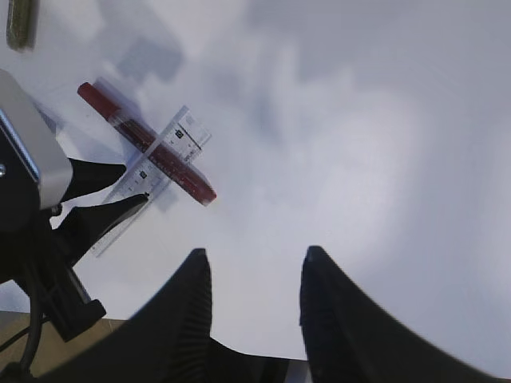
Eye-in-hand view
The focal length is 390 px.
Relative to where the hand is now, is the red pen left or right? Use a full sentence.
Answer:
With respect to the fingers, the red pen is located on the left.
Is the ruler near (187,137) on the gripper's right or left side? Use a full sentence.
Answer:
To center on the ruler, the arm must translate left.
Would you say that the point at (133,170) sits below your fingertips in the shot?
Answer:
No.
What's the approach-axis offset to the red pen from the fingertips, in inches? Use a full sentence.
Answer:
The axial distance from the jaws to the red pen is 7.3 inches.
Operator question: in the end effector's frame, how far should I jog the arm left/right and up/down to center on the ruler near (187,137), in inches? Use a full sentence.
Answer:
To center the ruler near (187,137) on the tool axis, the gripper moves 1.8 inches to the left and 0.8 inches down.
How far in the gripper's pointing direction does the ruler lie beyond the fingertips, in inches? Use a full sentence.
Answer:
The fingertips would draw level with the ruler after a forward move of 7.0 inches.
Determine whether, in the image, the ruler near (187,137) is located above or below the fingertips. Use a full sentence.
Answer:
The ruler near (187,137) appears above the fingertips in the image.
